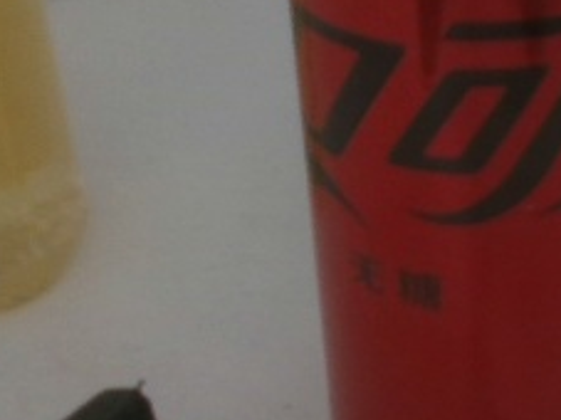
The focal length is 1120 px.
Prompt: checking depth order, the can located at (475, 151) or the surface at (290, 352) nearer the camera?
1) the surface at (290, 352)
2) the can located at (475, 151)
Response: 2) the can located at (475, 151)

Prompt: checking depth order, the surface at (213, 40) or the surface at (287, 260) nearer the camera?
1) the surface at (287, 260)
2) the surface at (213, 40)
Response: 1) the surface at (287, 260)

Prompt: checking depth order, the surface at (223, 376) or the surface at (223, 67) nearer the camera?
1) the surface at (223, 67)
2) the surface at (223, 376)
Response: 2) the surface at (223, 376)

